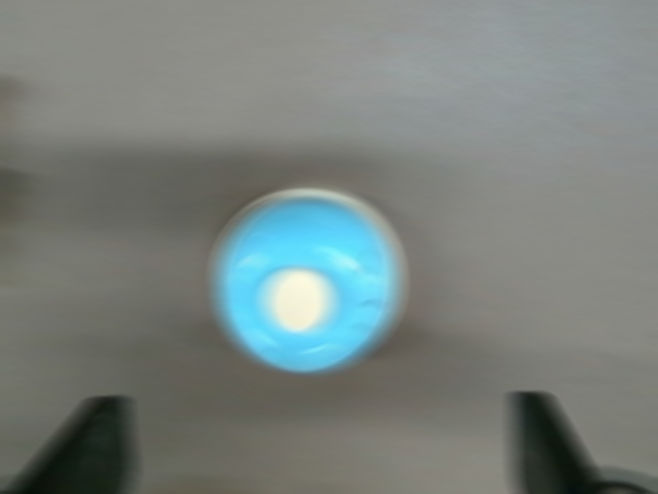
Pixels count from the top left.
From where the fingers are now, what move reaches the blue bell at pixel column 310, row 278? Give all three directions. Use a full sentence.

My fingers reach the blue bell at pixel column 310, row 278 once I move 0.2 inches left, 0.9 inches up and 1.5 inches forward.

